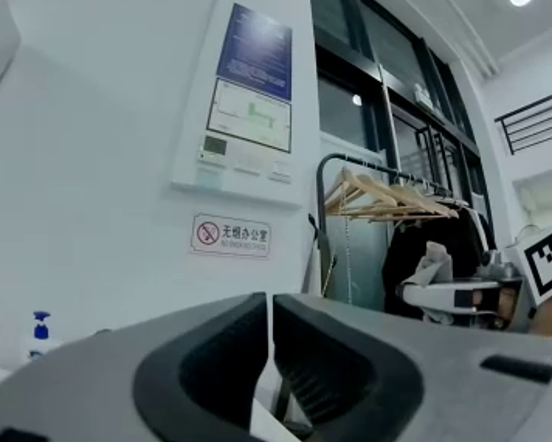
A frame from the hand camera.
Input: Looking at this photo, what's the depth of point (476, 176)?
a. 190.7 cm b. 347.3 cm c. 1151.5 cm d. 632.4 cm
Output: b
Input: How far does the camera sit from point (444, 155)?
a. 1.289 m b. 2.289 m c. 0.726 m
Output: b
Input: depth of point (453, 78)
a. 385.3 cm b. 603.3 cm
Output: a
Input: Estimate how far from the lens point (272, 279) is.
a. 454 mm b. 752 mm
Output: b
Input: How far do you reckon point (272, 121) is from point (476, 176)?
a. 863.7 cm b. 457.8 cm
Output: b
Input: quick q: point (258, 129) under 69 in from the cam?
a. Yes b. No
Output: a
